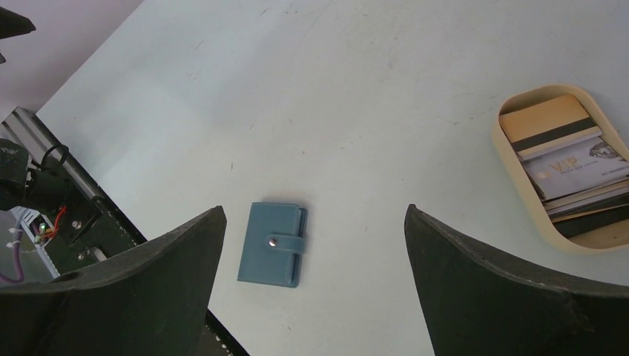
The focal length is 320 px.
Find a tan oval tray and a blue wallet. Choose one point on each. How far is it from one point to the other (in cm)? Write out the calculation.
Tan oval tray: at (608, 237), depth ≈ 32.8 cm
Blue wallet: at (274, 237), depth ≈ 40.4 cm
Difference in the image plane ≈ 35.7 cm
Depth difference = 40.4 - 32.8 = 7.6 cm
Total distance = sqrt(difference in the image plane^2 + depth difference^2) = sqrt(35.7^2 + 7.6^2) = 36.5 cm
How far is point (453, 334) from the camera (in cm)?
9.7
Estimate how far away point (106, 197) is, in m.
0.55
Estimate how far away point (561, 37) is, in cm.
43.0
